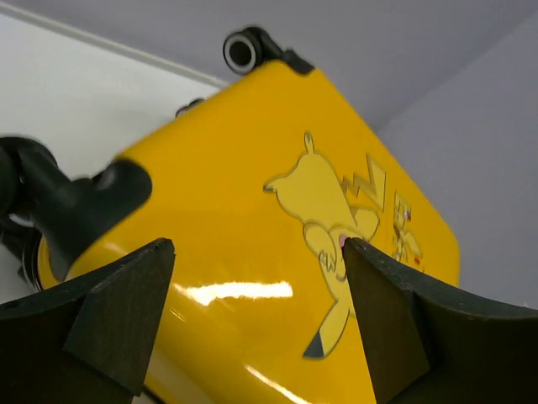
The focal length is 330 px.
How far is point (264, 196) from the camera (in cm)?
27.7
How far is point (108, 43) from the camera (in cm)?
55.1
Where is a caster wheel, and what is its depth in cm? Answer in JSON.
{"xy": [241, 48], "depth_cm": 41.0}
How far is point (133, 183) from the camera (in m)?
0.219
